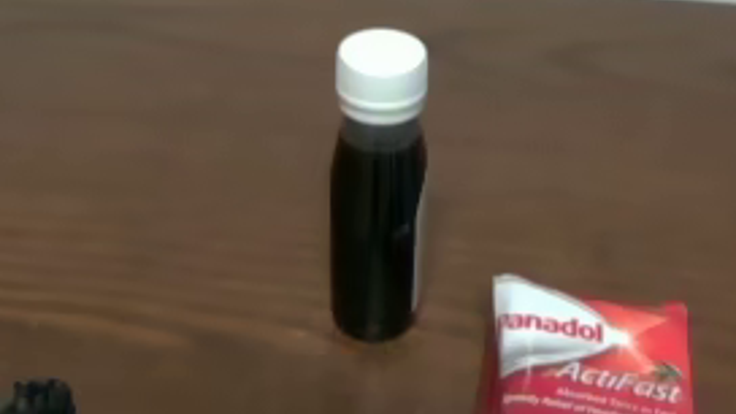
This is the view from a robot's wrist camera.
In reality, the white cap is 1.1 in wide.
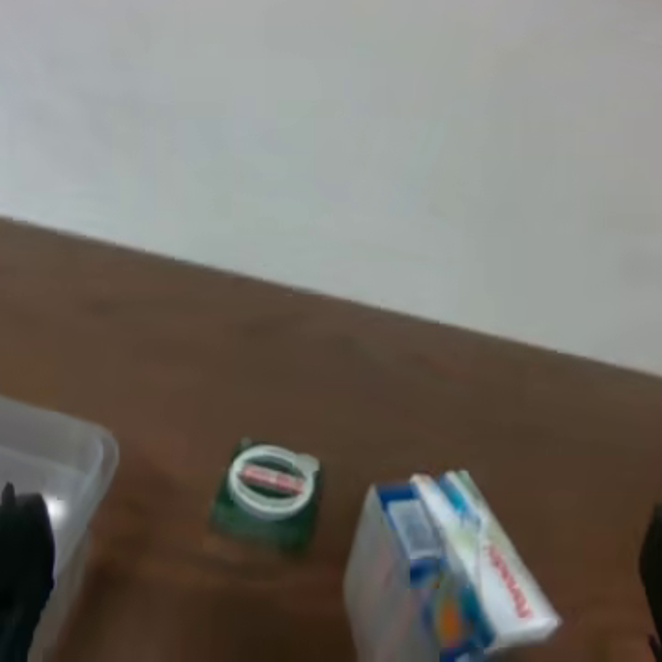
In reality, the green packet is 2.5 in wide.
